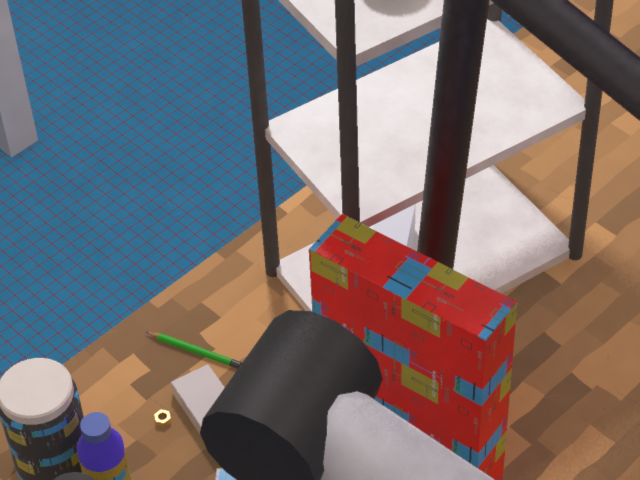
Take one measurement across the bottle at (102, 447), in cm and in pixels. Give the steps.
Real size: about 4.7 cm
Endpoints: (78, 453), (123, 443)
Size in pixels = sqrt((123 - 78)^2 + (453 - 443)^2) = 46 px
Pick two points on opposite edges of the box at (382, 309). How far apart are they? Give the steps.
Real size: about 24.0 cm
Endpoints: (309, 260), (509, 393)
Size in pixels = sqrt((509 - 309)^2 + (393 - 260)^2) = 240 px
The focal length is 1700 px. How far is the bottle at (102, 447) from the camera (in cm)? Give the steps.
Depth = focal length * real size / size in pixels = 1700 * 4.7 / 46 = 173.7 cm
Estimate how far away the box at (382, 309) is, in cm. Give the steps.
Depth = focal length * real size / size in pixels = 1700 * 24.0 / 240 = 170.0 cm
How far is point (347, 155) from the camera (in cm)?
164.9
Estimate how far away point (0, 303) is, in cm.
317.0
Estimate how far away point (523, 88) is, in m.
1.865
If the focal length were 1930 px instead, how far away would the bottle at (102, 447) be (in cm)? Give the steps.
Depth = focal length * real size / size in pixels = 1930 * 4.7 / 46 = 197.2 cm
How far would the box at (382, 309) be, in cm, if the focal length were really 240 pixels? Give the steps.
Depth = focal length * real size / size in pixels = 240 * 24.0 / 240 = 24.0 cm
